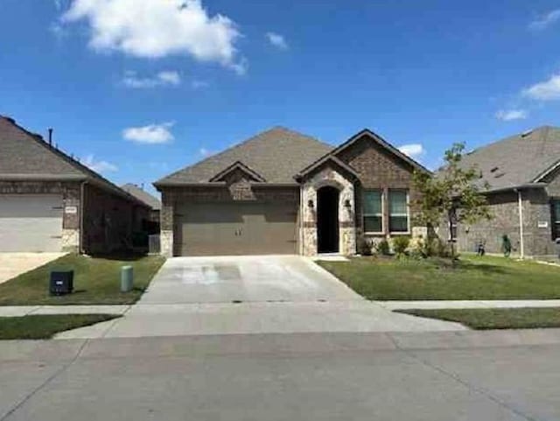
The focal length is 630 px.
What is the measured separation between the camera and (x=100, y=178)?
112ft

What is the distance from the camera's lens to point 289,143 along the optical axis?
108ft

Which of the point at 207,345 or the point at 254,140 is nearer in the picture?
the point at 207,345

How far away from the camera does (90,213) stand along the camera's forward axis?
27.4 meters

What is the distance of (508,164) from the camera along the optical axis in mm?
33844

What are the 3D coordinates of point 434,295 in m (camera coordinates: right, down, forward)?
(4.10, 2.25, 16.73)

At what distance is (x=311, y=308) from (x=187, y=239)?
45.9 feet

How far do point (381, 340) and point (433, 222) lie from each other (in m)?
12.9

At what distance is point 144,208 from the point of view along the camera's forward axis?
4850cm

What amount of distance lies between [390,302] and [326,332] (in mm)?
4261

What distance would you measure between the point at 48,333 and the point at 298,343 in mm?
4484

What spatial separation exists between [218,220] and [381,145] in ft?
26.7

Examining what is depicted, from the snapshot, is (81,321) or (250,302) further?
(250,302)

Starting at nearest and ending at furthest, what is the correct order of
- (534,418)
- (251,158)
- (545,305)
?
(534,418)
(545,305)
(251,158)

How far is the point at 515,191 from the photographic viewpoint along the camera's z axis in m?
30.3

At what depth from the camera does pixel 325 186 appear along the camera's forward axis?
28.0 m

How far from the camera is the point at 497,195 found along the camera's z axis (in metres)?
32.2

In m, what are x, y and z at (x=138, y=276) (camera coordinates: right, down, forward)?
(-4.56, 2.12, 20.38)

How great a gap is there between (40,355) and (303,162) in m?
21.7

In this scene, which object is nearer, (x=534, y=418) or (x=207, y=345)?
(x=534, y=418)

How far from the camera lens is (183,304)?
1527 cm

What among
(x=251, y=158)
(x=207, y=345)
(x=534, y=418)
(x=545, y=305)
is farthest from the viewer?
(x=251, y=158)

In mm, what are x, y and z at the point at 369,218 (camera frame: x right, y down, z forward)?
(4053, 356, 28500)
